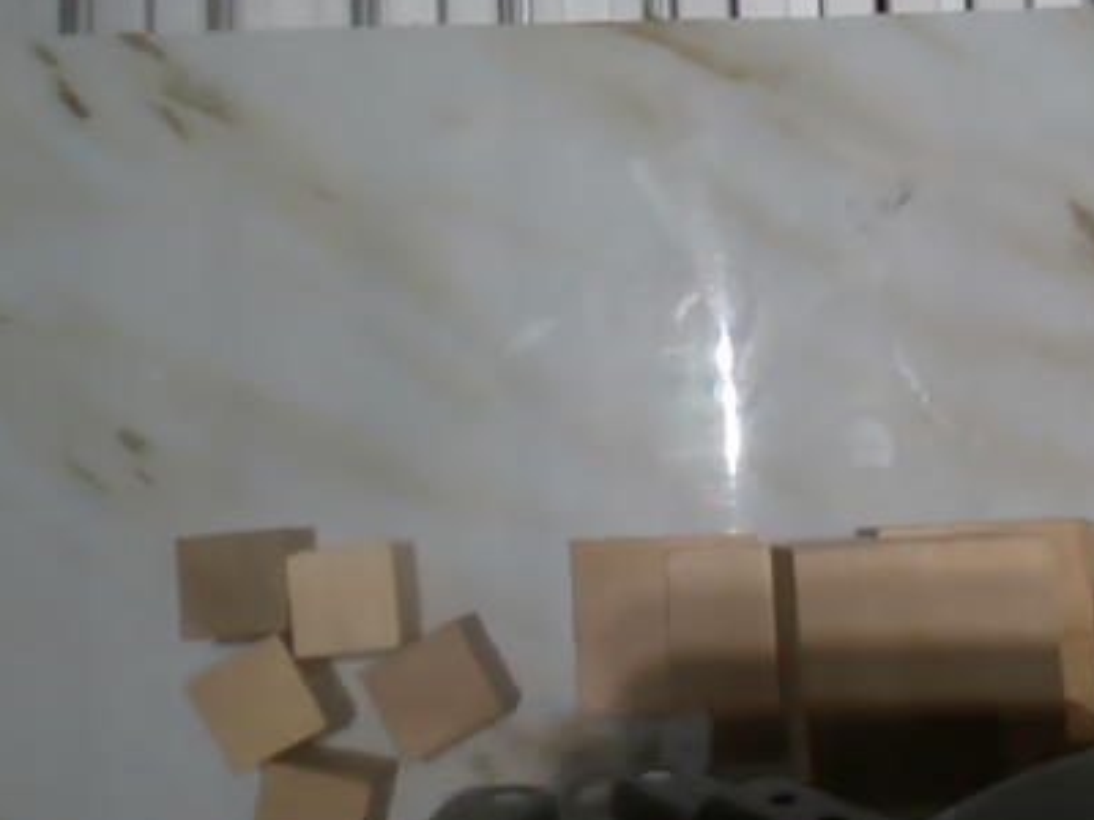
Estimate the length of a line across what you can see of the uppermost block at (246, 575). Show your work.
True size ≈ 2.8 cm
Edge pixels: (243, 534), (251, 635)
Apparent size = √((251 − 243)² + (635 − 534)²) = 101 px
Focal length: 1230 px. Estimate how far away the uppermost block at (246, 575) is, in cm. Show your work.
Distance from the camera = focal length × true size / apparent size = 1230 × 2.8 / 101 = 34.1 cm
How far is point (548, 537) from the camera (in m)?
0.372
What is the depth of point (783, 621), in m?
0.257
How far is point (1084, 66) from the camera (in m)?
0.385
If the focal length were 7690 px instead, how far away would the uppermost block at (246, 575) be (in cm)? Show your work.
Distance from the camera = focal length × true size / apparent size = 7690 × 2.8 / 101 = 213.2 cm
